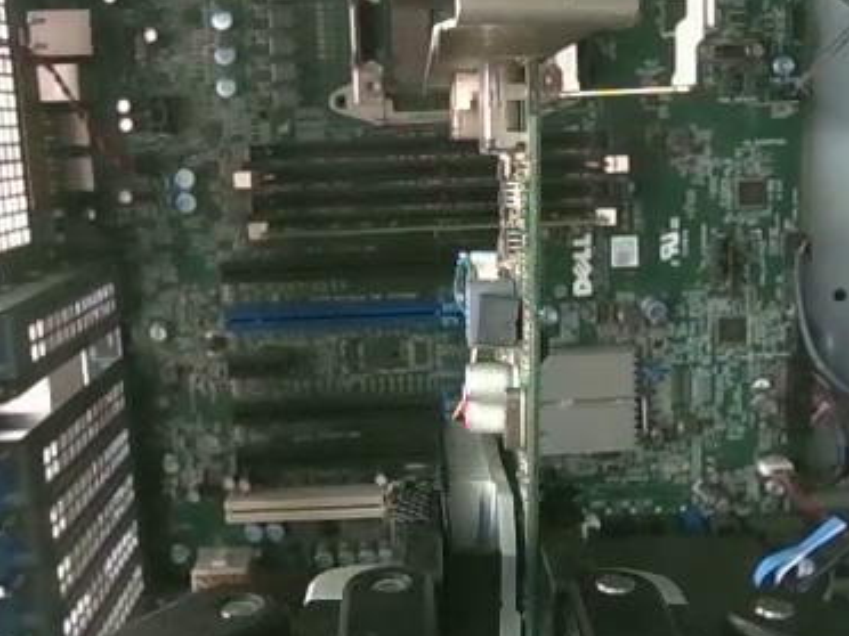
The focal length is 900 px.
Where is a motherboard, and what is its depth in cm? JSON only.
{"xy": [300, 210], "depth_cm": 36.9}
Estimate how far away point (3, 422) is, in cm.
27.9
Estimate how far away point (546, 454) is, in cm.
38.7
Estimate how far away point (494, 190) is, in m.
0.371
